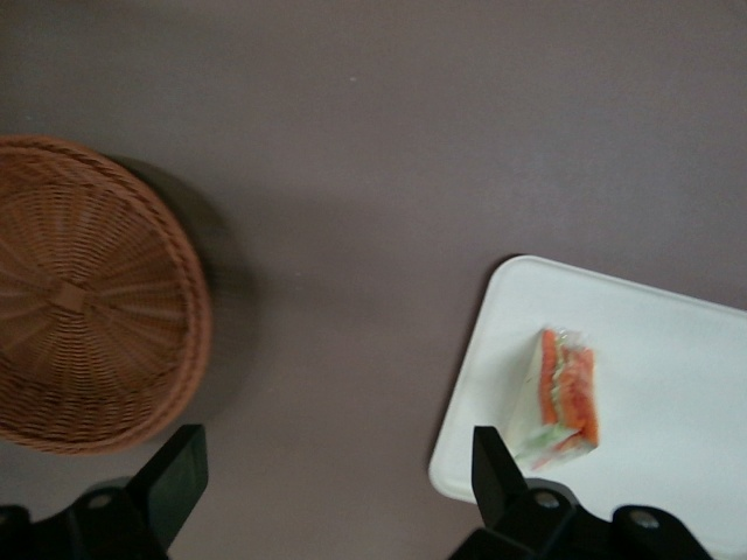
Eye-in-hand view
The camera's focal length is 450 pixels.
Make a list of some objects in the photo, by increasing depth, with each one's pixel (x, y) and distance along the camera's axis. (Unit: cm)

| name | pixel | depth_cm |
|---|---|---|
| wrapped sandwich | [553, 420] | 38.8 |
| white tray | [671, 370] | 43.8 |
| brown wicker basket | [105, 315] | 43.9 |

